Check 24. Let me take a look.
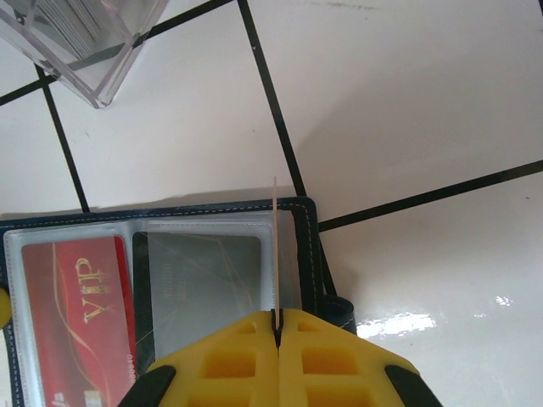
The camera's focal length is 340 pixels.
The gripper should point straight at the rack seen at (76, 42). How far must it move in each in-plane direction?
Left by 8.9 cm / up by 7.2 cm.
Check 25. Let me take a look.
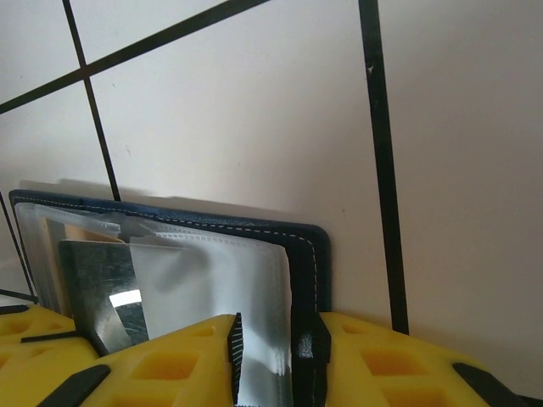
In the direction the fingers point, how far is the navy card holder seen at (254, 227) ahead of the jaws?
1.3 cm.
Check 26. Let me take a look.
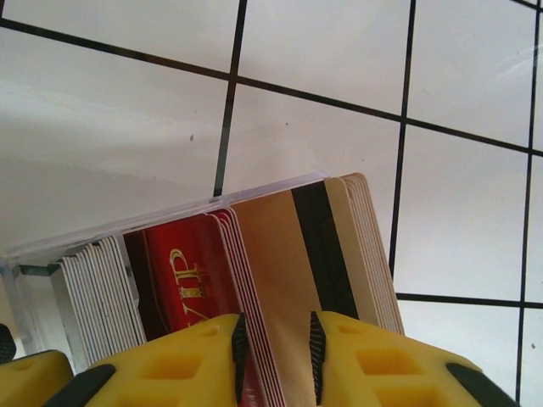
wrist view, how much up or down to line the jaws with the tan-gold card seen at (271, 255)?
Up by 1.4 cm.
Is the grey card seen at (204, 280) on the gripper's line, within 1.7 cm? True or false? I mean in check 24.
False.
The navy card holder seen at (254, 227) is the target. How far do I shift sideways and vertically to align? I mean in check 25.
Left by 0.7 cm / up by 2.6 cm.
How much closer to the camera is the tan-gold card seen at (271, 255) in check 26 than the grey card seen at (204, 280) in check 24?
3.2 cm.
